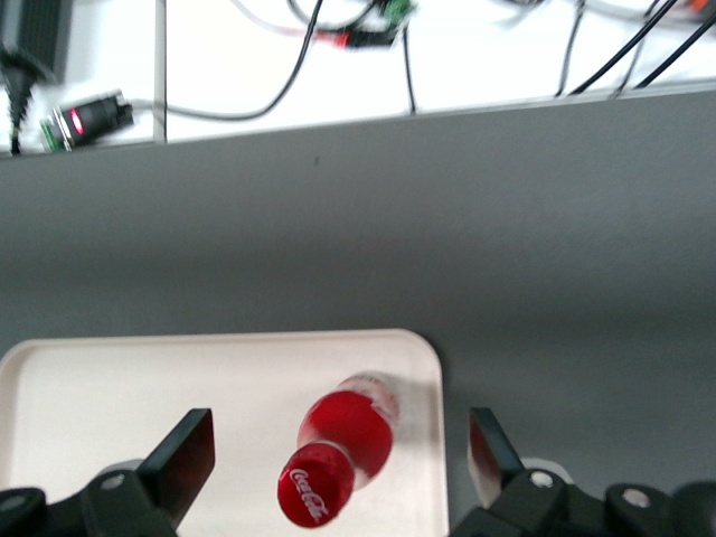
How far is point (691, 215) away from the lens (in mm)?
340

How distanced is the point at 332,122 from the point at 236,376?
236 millimetres

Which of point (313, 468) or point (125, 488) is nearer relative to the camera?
point (125, 488)

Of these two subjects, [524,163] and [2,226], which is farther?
[2,226]

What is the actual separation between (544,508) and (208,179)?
1.216ft

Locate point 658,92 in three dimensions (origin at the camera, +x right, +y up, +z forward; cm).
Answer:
(24.8, 14.9, 35.8)

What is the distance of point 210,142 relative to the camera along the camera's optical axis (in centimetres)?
39.0

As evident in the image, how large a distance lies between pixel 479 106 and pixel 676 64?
168mm

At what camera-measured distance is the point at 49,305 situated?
15.11 inches

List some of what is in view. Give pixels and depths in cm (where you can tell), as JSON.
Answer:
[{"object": "coke bottle", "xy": [341, 446]}, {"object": "tray", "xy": [133, 391], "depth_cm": 36.5}]

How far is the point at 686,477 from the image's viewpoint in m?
0.314

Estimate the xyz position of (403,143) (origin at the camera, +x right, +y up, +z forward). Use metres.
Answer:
(0.035, 0.108, 0.372)

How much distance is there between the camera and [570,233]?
347 mm

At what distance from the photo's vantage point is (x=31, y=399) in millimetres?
374

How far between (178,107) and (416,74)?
0.229m

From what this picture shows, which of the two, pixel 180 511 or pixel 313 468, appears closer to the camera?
pixel 180 511

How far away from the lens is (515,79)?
374 millimetres

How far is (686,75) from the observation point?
1.177 ft
